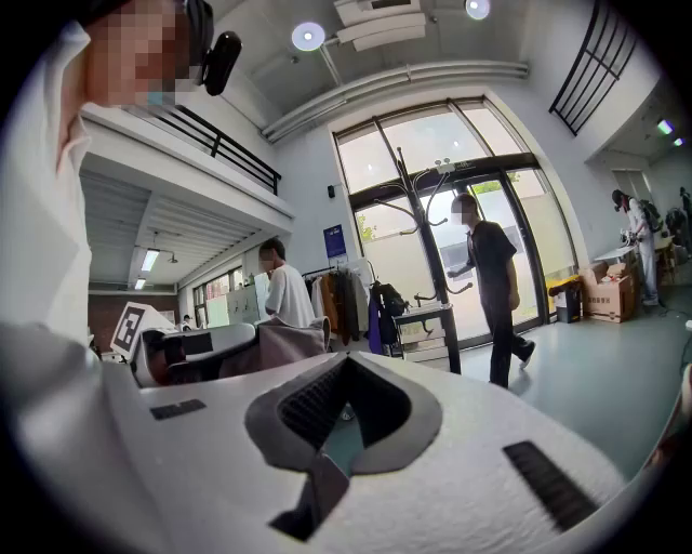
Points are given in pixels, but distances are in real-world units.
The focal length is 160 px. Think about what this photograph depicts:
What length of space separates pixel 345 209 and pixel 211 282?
4.60m

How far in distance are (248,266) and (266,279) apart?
3.884 ft

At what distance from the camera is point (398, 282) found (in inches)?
91.21

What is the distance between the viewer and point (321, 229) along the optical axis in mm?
2448

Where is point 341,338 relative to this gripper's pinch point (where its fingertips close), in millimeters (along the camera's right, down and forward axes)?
(-67, 793, 1915)

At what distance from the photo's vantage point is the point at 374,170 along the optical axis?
264.2cm

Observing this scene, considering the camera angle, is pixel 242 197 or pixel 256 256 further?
pixel 256 256

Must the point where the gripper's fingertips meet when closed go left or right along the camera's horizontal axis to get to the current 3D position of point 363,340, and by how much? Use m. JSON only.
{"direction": "right", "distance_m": 0.219}

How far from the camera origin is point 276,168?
117.57 inches

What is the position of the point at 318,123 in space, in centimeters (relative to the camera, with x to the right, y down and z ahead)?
(-60.2, -314.5, 272.6)

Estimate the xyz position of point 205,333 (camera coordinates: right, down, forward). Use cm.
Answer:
(-14.6, 6.3, 13.2)

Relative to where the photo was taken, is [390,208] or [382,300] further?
[390,208]

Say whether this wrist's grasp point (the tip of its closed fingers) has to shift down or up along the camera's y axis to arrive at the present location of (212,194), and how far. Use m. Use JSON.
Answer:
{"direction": "up", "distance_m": 0.948}

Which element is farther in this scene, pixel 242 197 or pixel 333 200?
pixel 333 200

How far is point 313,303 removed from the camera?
6.037 ft

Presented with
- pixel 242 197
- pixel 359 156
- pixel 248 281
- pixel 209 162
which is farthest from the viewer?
pixel 359 156

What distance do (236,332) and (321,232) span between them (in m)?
2.42

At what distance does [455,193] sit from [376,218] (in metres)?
1.31

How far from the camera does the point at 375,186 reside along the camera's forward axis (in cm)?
245.9

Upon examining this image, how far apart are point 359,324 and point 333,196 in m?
1.90

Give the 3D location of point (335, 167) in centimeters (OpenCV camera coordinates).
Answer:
(-18.8, -177.6, 247.4)

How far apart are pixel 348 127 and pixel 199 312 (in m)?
6.81

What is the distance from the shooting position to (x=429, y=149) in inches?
91.06

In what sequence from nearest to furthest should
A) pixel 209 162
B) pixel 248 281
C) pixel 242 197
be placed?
pixel 209 162
pixel 242 197
pixel 248 281

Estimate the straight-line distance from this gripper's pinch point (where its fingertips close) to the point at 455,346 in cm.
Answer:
75.4

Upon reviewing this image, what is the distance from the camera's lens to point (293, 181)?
276.7 centimetres

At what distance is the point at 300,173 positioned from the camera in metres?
2.73
